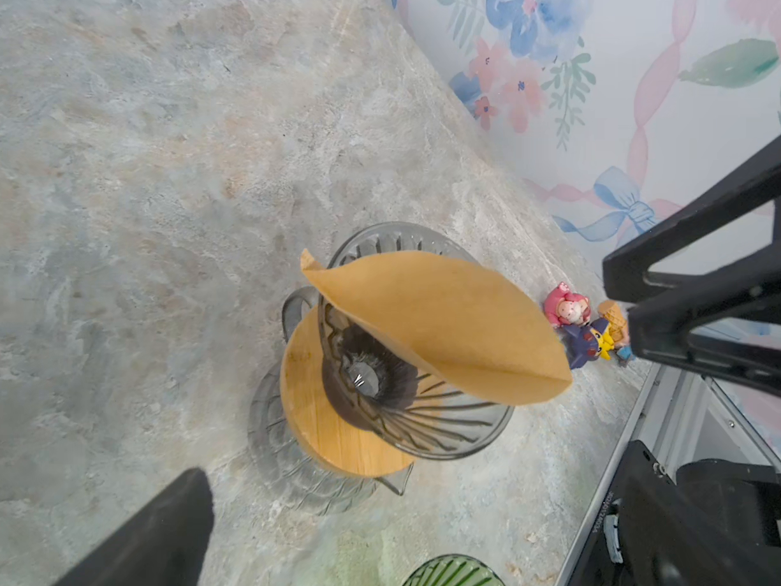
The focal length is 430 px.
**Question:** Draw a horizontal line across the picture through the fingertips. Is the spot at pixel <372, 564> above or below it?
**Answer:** below

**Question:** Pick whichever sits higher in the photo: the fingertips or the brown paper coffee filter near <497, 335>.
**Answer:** the brown paper coffee filter near <497, 335>

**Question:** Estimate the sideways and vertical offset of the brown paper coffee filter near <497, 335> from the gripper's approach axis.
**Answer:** right 0.034 meters; down 0.026 meters

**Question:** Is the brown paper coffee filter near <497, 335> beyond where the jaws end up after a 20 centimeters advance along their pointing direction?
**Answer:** no

